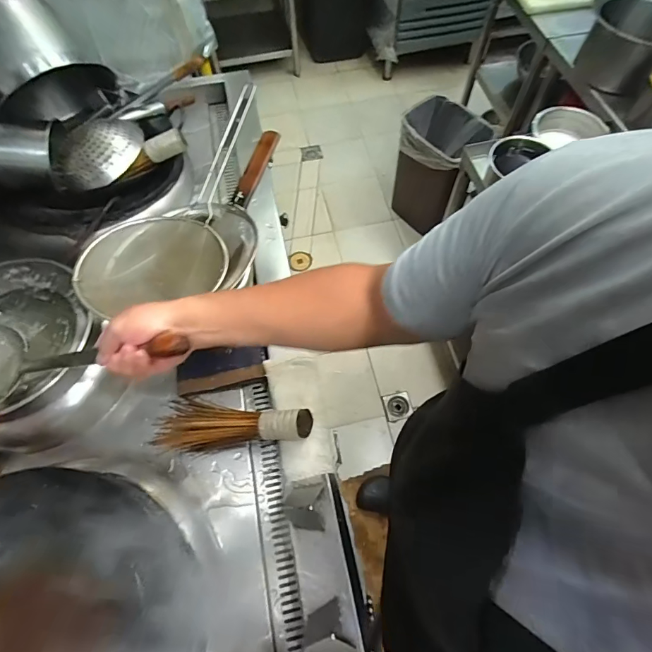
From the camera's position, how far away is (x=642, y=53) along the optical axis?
108.4 cm

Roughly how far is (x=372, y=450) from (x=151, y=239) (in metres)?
1.021

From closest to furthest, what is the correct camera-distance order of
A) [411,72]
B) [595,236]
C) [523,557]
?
[595,236]
[523,557]
[411,72]

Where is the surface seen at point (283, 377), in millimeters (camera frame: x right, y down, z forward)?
(-82, 100, 791)

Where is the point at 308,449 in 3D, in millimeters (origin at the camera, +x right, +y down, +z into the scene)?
(-30, 221, 736)

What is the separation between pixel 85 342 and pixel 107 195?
389mm

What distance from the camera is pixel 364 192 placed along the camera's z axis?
6.649 feet

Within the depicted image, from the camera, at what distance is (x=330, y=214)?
204.7 centimetres

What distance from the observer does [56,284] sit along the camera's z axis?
2.673 feet

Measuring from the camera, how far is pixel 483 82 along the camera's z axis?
169.0cm

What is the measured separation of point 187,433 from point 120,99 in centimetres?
82.3

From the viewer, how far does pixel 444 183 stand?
1502 mm

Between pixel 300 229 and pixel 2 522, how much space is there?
1.646 metres

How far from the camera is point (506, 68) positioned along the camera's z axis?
64.71 inches

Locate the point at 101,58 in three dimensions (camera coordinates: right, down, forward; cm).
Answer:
(-62.0, -74.0, 109.3)

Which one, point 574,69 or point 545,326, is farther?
point 574,69

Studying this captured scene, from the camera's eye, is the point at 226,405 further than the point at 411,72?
No

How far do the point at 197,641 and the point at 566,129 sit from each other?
131.4 cm

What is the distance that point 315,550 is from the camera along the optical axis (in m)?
0.654

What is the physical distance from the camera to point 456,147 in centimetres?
154.8

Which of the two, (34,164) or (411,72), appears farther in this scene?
(411,72)

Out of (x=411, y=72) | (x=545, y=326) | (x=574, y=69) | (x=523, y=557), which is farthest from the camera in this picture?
(x=411, y=72)

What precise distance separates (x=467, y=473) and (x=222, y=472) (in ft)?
1.863
